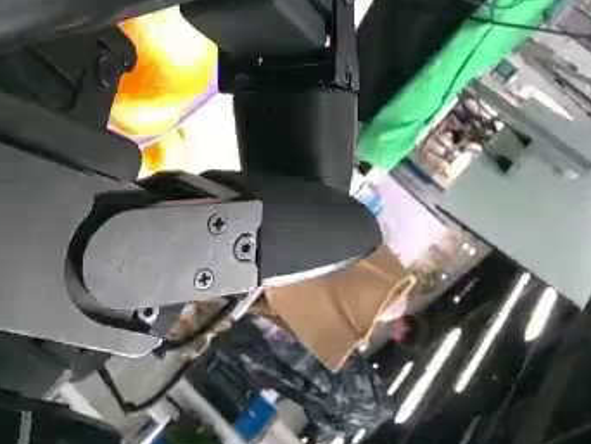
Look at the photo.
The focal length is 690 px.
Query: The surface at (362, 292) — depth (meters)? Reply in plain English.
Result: Measured from the camera, the surface at (362, 292) is 1.51 meters away.
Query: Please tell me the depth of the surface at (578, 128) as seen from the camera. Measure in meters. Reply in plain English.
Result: The estimated depth of the surface at (578, 128) from the camera is 1.67 meters.
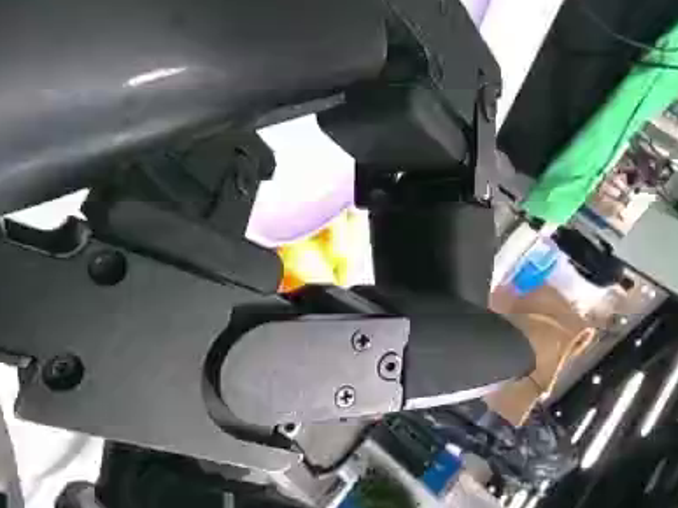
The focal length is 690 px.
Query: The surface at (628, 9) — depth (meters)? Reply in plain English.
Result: Measured from the camera, the surface at (628, 9) is 0.83 meters away.
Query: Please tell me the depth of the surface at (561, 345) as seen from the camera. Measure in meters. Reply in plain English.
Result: The estimated depth of the surface at (561, 345) from the camera is 1.45 meters.
